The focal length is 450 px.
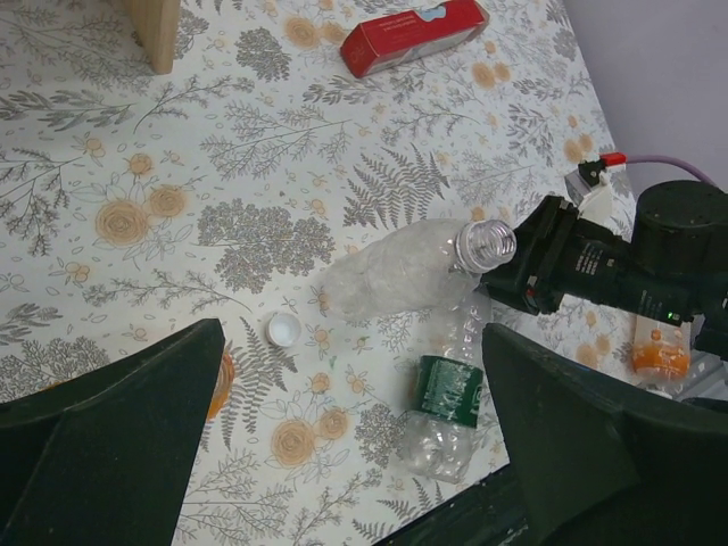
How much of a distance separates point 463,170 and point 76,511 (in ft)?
1.764

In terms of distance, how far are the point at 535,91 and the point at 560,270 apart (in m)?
0.365

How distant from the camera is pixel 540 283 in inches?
15.97

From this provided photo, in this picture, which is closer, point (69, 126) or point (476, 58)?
point (69, 126)

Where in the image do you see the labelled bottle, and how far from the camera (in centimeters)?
(447, 393), 41.3 centimeters

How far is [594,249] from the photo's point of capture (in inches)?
15.75

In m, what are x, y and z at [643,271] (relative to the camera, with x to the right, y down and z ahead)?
(0.243, -0.005, 0.372)

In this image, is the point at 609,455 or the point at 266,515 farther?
the point at 266,515

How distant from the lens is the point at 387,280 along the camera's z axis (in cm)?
34.3

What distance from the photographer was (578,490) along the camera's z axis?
3.55 inches

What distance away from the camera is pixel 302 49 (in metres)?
0.484

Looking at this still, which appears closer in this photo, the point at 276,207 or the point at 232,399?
the point at 232,399

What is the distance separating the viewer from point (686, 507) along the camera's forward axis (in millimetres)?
62

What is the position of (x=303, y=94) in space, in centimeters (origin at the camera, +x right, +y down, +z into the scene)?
(-5.5, -19.3, 47.2)

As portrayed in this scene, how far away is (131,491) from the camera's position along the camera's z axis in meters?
0.095

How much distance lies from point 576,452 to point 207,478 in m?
0.337

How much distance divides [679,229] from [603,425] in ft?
0.992

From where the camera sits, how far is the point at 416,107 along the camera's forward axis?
21.23 inches
